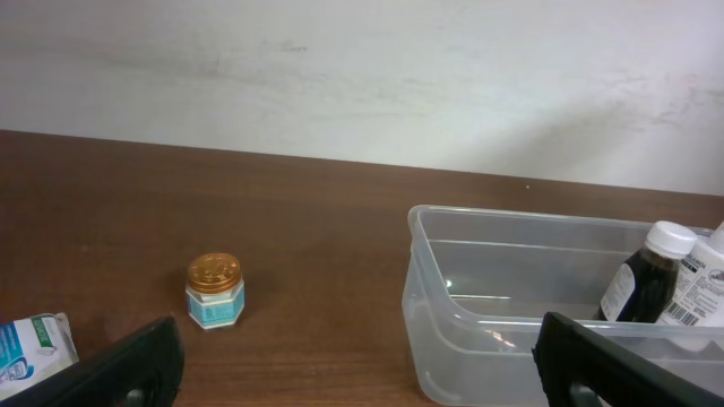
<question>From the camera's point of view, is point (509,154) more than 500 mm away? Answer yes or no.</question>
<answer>Yes</answer>
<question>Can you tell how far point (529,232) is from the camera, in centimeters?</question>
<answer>Looks like 33.3 cm.</answer>
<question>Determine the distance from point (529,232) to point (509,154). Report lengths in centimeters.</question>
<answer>Best guess: 36.6 cm.</answer>
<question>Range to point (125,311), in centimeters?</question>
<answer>Roughly 29.9 cm from the viewpoint.</answer>
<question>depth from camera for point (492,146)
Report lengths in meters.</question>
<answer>About 0.650 m from the camera.</answer>
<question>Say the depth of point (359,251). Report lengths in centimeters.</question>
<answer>It's 41.6 cm away.</answer>
